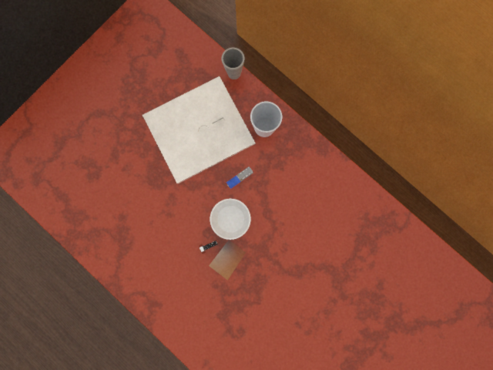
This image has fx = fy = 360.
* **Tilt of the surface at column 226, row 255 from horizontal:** 55 degrees
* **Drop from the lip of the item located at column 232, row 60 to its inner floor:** 76 mm
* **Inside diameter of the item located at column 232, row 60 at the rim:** 44 mm
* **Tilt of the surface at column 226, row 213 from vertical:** 90 degrees
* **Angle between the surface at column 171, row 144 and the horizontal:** 0 degrees
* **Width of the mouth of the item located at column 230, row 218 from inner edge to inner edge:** 85 mm
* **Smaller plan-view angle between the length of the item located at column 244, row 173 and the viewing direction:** 56 degrees
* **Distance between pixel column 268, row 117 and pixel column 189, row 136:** 190 mm
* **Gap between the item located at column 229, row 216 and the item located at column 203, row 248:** 16 mm
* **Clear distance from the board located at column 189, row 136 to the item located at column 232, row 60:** 19 mm
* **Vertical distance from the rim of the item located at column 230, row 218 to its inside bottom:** 26 mm
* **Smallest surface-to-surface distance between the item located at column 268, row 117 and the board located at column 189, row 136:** 13 mm
